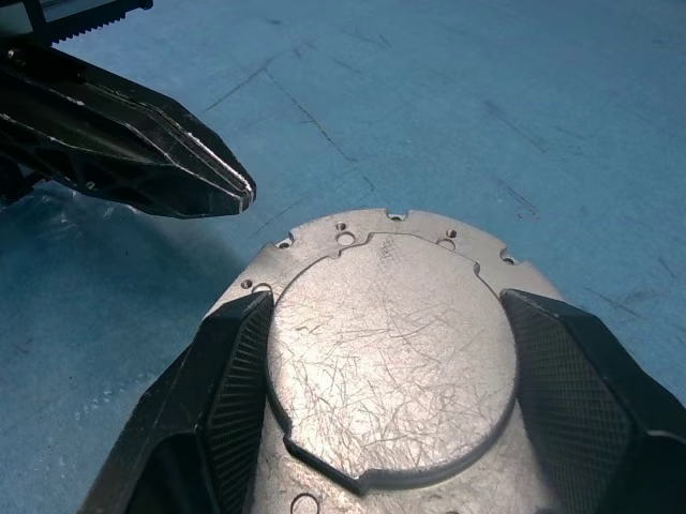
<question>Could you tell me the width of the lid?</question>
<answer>Roughly 0.054 meters.</answer>
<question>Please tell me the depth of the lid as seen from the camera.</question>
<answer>It's about 0.090 meters away.</answer>
